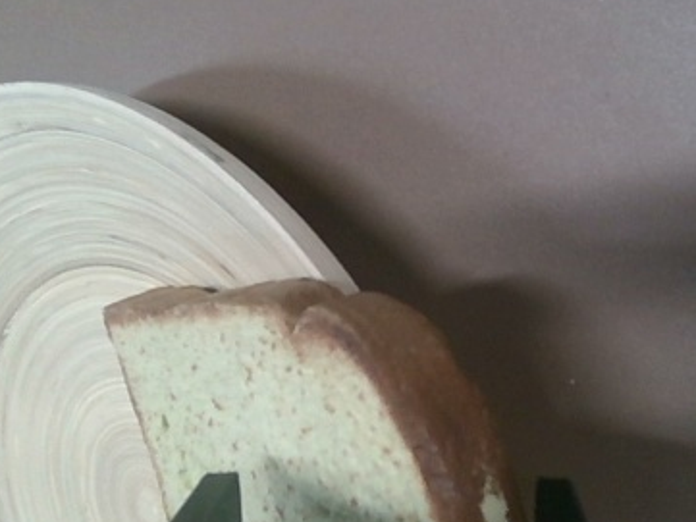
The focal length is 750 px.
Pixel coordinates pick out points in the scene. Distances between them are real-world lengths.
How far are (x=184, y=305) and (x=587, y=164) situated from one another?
0.104 meters

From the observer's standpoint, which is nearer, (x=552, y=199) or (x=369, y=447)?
(x=369, y=447)

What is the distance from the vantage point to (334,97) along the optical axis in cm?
21.3

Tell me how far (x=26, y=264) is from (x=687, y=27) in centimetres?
23.0

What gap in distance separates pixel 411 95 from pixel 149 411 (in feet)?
0.378

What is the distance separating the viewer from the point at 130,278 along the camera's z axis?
25.6 centimetres

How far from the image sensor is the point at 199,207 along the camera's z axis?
0.692 ft

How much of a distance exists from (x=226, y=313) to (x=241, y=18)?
0.101m

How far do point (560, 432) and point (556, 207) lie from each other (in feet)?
0.191

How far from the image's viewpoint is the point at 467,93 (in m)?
0.188

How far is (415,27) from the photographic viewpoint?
7.65 inches

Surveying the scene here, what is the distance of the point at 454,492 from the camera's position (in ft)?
0.437

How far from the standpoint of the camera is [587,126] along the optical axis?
171 mm

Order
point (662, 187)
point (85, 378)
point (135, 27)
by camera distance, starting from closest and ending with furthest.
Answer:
point (662, 187)
point (135, 27)
point (85, 378)

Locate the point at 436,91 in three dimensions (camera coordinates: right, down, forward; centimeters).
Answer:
(2.3, -4.5, 19.3)

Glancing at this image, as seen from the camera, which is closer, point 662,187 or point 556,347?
point 662,187

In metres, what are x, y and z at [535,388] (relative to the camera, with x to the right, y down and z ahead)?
(0.049, 0.033, 0.190)

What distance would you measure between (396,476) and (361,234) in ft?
0.293

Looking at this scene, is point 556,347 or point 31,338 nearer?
point 556,347

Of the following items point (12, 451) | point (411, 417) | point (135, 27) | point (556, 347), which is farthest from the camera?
point (12, 451)

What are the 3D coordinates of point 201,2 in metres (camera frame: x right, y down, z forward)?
(-0.045, -0.081, 0.238)

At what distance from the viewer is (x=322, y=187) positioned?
0.724 ft

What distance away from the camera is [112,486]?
0.951 feet
